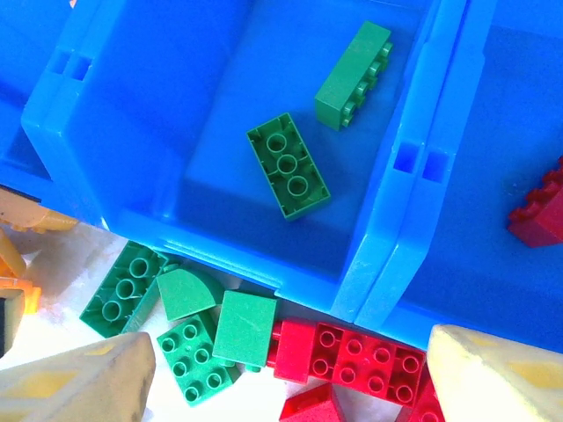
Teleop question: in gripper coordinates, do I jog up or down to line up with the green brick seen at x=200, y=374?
down

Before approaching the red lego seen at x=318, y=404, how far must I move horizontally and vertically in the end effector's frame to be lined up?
right 17 mm, down 101 mm

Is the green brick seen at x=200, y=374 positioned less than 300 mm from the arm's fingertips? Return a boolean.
true

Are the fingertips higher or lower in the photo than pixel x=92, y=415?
higher

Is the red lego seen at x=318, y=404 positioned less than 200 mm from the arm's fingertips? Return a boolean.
true

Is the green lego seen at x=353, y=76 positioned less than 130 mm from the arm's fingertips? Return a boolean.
false

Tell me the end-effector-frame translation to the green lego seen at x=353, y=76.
right 42 mm, up 59 mm, forward 162 mm

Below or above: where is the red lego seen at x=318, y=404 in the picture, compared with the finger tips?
below

